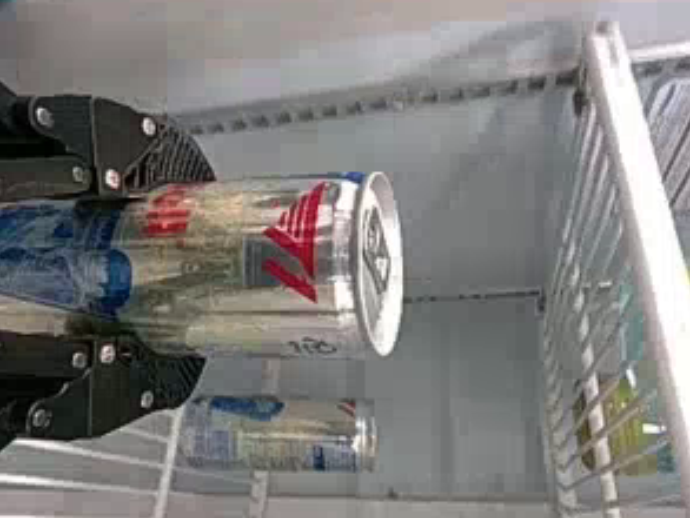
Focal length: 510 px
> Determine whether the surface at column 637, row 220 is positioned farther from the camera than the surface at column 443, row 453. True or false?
False.
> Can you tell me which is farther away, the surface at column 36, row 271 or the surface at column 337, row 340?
surface at column 36, row 271
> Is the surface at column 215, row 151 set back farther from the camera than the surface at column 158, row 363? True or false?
True.
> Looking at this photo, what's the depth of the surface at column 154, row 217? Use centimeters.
15.3
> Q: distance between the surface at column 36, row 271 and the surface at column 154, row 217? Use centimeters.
4.2
